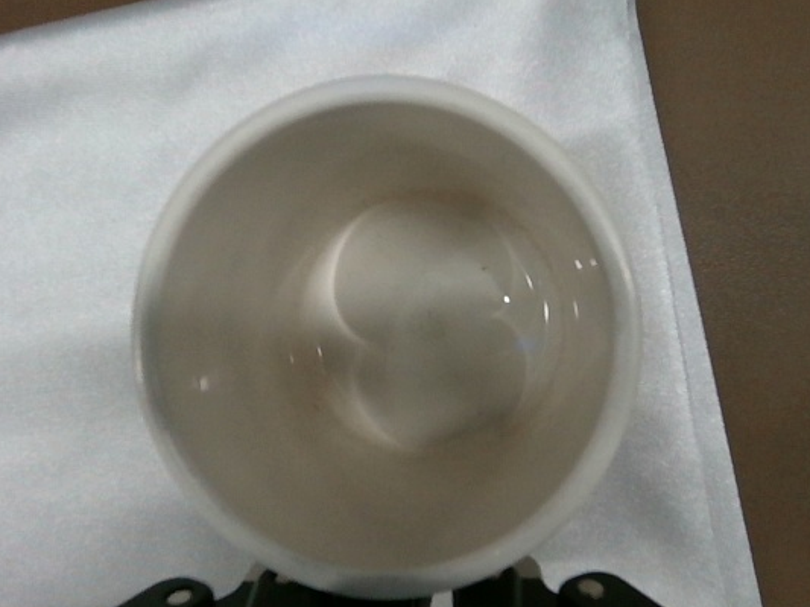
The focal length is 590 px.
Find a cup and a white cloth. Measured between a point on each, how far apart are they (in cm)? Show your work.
Cup: at (388, 315), depth ≈ 17.2 cm
White cloth: at (81, 116), depth ≈ 20.5 cm
Offset across the image ≈ 13.2 cm
Depth offset = 20.5 - 17.2 = 3.3 cm
Total distance = sqrt(offset across the image^2 + depth offset^2) = sqrt(13.2^2 + 3.3^2) = 13.6 cm
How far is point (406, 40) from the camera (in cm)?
19.1
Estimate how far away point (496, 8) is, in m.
0.186
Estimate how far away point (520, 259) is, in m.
0.166
